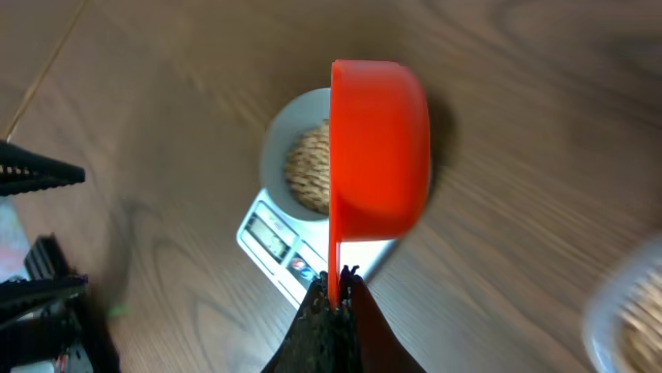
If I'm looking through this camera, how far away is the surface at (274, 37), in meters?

0.454

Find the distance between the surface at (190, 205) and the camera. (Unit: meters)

0.463

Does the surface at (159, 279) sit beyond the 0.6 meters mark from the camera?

nope

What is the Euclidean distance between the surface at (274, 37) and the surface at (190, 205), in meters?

0.256

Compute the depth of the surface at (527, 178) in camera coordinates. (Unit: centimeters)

28.7

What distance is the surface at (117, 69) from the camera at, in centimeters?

61.9

